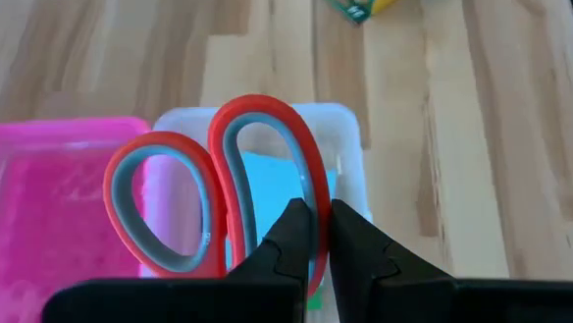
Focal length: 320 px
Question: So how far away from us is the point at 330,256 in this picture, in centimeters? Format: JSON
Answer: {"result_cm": 9.2}

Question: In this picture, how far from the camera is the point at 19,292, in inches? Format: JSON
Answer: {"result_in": 8.3}

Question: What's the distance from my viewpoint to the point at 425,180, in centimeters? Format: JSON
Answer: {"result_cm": 22.4}

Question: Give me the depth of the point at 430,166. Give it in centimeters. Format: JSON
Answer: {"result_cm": 22.7}

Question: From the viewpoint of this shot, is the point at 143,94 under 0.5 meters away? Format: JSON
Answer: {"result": true}

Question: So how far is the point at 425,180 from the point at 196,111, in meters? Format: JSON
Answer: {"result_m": 0.165}

